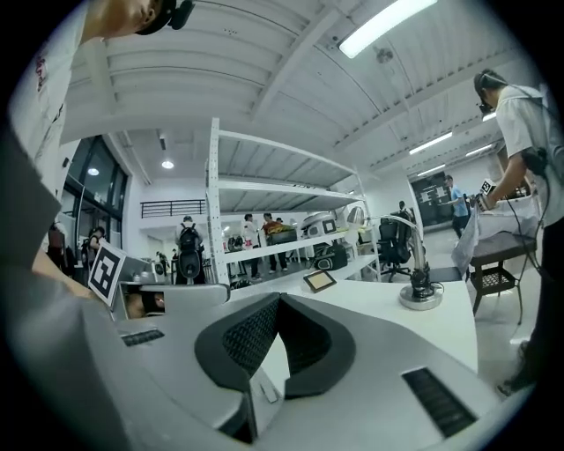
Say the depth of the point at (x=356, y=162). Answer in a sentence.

The range from the camera to the point at (x=356, y=162) is 3.42 meters.

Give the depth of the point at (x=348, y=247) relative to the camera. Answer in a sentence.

In this image, the depth of the point at (x=348, y=247) is roughly 1.60 meters.

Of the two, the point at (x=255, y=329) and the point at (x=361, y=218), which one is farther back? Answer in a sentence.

Looking at the point at (x=255, y=329) and the point at (x=361, y=218), the one further back is the point at (x=361, y=218).

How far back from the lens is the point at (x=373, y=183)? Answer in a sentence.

Seen from the camera, the point at (x=373, y=183) lies at a depth of 4.43 meters.

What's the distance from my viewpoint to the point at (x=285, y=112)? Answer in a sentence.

The image puts the point at (x=285, y=112) at a depth of 1.69 meters.

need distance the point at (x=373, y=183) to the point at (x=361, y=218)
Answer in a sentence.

The straight-line distance between the point at (x=373, y=183) and the point at (x=361, y=218) is 5.42 meters.

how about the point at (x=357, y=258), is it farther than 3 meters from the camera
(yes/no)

no

